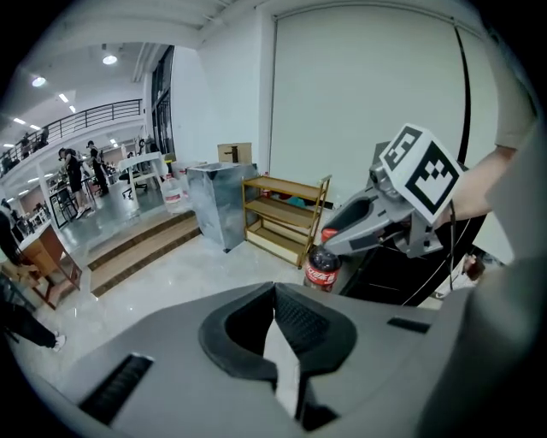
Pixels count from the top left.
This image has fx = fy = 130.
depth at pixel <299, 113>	1007 mm
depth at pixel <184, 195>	1601 mm
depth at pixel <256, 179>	1202 mm
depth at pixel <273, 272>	1114 mm
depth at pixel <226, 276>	1046 mm
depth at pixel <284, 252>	1165 mm
